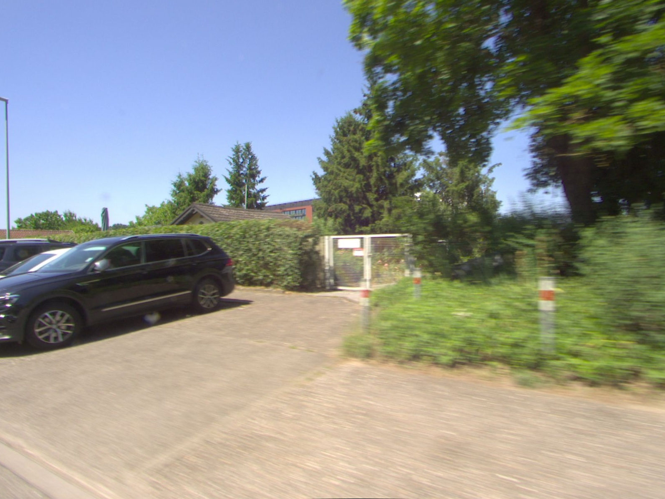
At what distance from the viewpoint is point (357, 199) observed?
25.2 metres

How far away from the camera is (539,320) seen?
450 centimetres

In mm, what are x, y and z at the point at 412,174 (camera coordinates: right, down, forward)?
(4968, -4421, 24952)

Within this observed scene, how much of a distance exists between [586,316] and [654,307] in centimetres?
62

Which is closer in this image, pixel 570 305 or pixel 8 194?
pixel 570 305

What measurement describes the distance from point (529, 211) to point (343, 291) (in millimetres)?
5936

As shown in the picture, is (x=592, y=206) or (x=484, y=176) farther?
(x=484, y=176)

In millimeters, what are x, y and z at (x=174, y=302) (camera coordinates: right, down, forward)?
(-3062, 991, 8134)

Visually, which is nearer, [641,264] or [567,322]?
[641,264]

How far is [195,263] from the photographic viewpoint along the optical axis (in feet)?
28.0

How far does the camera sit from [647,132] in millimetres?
4520

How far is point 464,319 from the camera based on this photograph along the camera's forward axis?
14.0ft

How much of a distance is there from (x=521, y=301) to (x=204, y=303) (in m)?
6.39

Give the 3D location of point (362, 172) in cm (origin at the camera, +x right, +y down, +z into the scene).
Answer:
(193, -473, 2621)

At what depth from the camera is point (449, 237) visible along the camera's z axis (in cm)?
879

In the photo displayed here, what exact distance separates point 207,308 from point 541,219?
6.68 m

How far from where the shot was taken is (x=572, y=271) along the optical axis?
21.1 ft

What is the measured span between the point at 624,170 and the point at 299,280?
8.03 metres

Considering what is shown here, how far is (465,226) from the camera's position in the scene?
8418mm

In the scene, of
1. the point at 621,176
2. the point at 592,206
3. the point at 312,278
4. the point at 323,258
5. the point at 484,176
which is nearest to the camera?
the point at 592,206

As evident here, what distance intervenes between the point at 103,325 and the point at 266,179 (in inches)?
1820

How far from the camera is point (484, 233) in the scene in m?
8.40

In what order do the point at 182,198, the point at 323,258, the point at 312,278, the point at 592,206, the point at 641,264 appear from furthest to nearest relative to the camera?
the point at 182,198
the point at 323,258
the point at 312,278
the point at 592,206
the point at 641,264
